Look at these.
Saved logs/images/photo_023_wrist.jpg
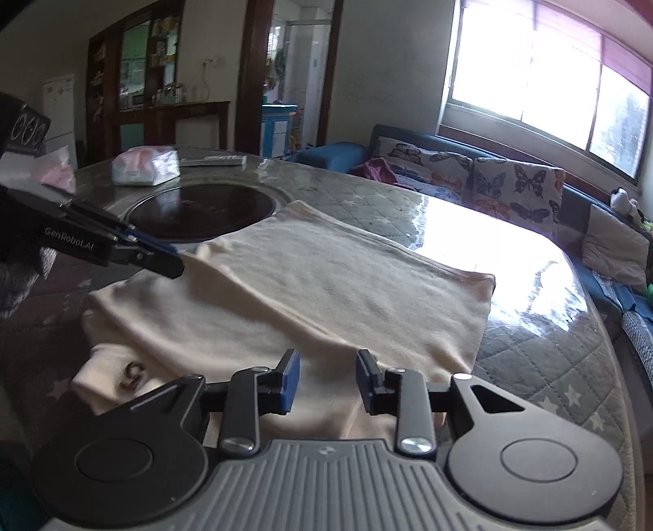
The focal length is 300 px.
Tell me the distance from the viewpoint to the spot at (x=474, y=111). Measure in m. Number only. 1.95
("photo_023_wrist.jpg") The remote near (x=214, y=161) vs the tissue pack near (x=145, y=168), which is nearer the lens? tissue pack
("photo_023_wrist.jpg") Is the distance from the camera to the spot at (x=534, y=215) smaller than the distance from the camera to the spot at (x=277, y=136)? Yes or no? Yes.
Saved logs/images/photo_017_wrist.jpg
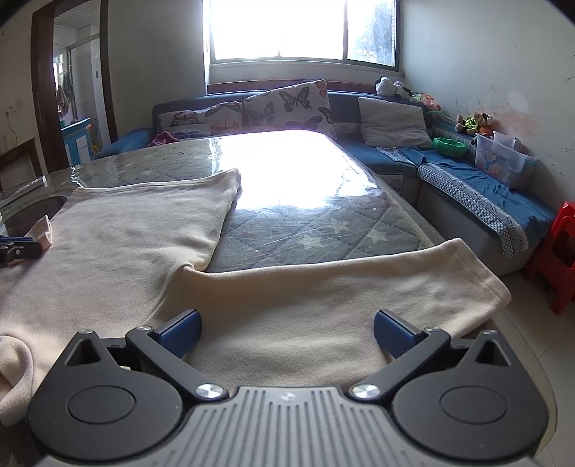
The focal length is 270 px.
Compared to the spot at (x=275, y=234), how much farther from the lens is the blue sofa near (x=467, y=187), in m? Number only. 0.88
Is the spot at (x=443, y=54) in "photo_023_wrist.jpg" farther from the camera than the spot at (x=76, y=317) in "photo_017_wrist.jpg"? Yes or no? Yes.
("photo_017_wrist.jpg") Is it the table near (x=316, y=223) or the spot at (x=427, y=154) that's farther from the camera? spot at (x=427, y=154)
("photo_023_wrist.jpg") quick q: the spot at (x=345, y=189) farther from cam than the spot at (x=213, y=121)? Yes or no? No.
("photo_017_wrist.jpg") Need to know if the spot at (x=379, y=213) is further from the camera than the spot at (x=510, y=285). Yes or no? No.
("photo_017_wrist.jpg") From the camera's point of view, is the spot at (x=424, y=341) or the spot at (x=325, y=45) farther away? spot at (x=325, y=45)
